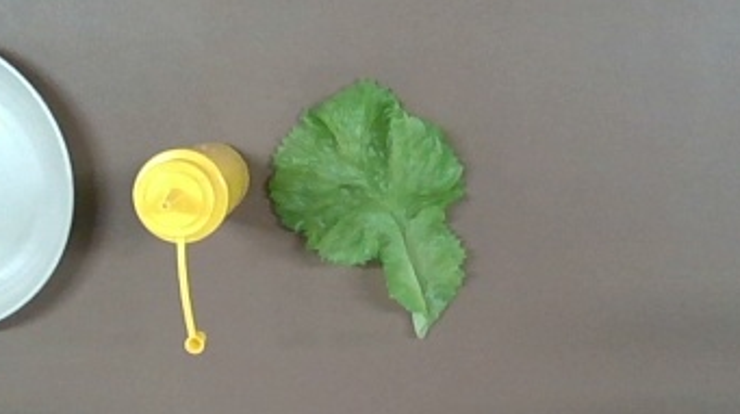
**Question:** When the leaf at (365,183) is moved to the yellow squeeze bottle at (187,189), does it go right or left in the photo?
**Answer:** left

**Question:** Does the leaf at (365,183) measure narrower than 5.7 cm? Reply YES or NO.
**Answer:** NO

